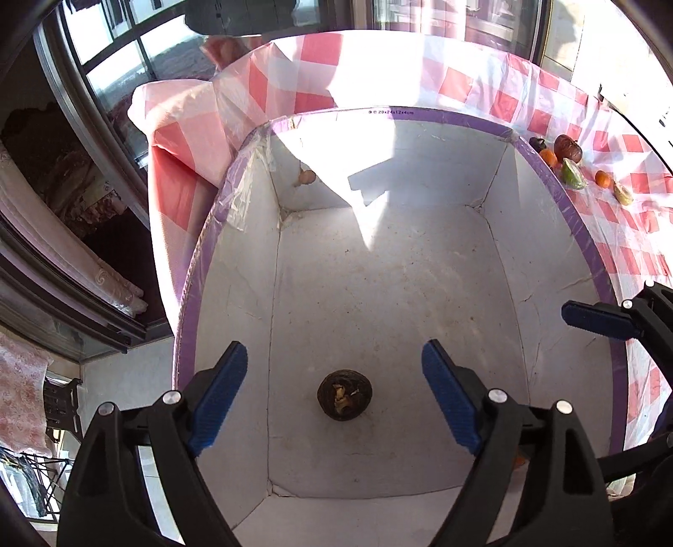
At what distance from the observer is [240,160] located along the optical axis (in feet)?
0.559

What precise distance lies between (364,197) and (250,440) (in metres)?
0.259

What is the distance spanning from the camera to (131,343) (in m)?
0.945

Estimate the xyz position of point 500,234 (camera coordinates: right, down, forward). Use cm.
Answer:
(18.0, -4.6, 24.0)

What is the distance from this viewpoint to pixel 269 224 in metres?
0.242

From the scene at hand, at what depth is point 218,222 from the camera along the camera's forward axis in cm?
14.9

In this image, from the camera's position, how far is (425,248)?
25.5cm

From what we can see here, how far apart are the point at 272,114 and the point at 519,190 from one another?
0.974ft

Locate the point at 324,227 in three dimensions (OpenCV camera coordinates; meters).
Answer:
(-0.012, -0.053, 0.275)

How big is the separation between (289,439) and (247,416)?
0.046 m

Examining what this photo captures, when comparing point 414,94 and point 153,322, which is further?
point 153,322

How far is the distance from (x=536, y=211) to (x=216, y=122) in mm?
269

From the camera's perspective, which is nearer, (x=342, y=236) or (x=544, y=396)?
(x=544, y=396)

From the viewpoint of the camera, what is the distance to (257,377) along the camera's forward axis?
0.189 meters

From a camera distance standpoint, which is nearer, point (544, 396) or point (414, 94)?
point (544, 396)

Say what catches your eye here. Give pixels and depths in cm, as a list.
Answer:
- dark round fruit [345,396]: 17.8 cm

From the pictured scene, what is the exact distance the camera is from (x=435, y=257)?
0.821ft

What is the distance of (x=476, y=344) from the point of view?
20.6cm
